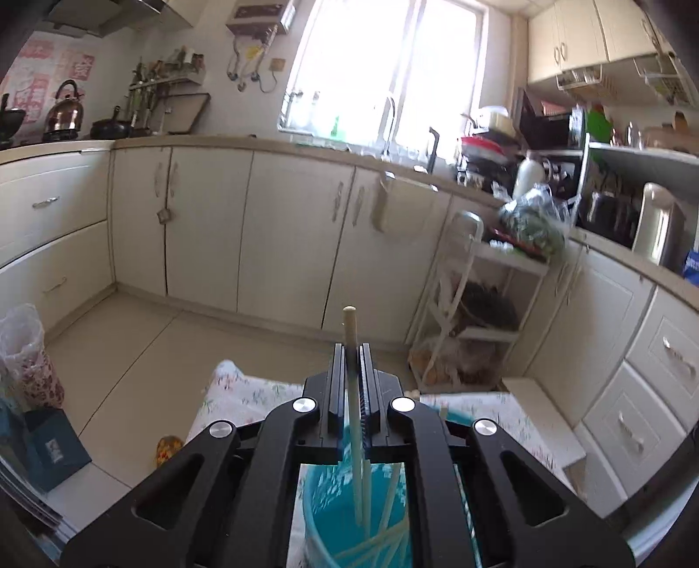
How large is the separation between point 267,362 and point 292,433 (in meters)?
0.980

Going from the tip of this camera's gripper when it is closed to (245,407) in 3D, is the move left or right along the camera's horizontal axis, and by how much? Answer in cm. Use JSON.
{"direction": "left", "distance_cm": 12.4}

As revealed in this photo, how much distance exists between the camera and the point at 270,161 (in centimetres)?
84.9

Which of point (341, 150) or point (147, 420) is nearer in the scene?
point (147, 420)

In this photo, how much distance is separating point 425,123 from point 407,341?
1198mm

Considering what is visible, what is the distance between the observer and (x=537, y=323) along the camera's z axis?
2.604ft

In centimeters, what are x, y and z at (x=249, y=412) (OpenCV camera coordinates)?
(-11.8, 15.4, 28.4)

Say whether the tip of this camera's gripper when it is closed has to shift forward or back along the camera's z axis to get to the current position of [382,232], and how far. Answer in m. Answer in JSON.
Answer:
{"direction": "forward", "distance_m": 0.741}

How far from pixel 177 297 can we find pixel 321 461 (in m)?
1.246

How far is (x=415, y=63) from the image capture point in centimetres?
116.0

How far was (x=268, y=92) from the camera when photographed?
1.167 meters

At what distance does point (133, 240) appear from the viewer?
92.2 cm

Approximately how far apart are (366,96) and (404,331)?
126.7 centimetres

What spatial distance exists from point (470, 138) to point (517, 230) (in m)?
0.610

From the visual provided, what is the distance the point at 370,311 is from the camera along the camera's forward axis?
1.085 m

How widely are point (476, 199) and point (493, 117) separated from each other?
0.592 metres

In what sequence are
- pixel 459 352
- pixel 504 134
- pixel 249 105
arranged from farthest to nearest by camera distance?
pixel 249 105, pixel 504 134, pixel 459 352

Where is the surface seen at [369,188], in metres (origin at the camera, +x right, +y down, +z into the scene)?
(0.077, -0.332, 0.895)

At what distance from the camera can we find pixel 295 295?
105.5 centimetres

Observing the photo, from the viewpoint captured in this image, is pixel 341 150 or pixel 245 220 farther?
pixel 245 220

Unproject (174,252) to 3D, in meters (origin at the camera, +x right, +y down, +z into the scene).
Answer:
(-0.726, -0.135, 0.962)

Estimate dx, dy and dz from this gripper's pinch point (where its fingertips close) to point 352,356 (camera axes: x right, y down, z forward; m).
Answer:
(0.003, -0.003, -0.015)

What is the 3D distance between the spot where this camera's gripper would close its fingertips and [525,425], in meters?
0.404

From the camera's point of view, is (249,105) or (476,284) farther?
(249,105)

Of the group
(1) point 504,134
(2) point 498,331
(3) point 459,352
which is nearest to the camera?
(2) point 498,331

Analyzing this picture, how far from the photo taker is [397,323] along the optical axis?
3.645 ft

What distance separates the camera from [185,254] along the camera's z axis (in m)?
0.967
